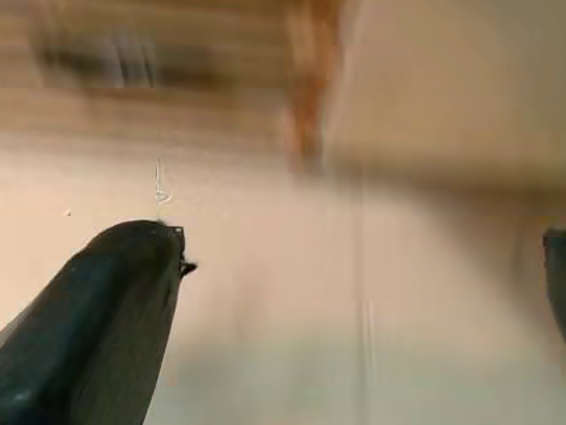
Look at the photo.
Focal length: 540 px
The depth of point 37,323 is 2.6 in.
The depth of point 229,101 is 32.9 in.
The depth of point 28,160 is 32.8 in.
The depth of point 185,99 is 33.0 in.
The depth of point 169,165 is 32.2 in.
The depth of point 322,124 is 29.8 in.
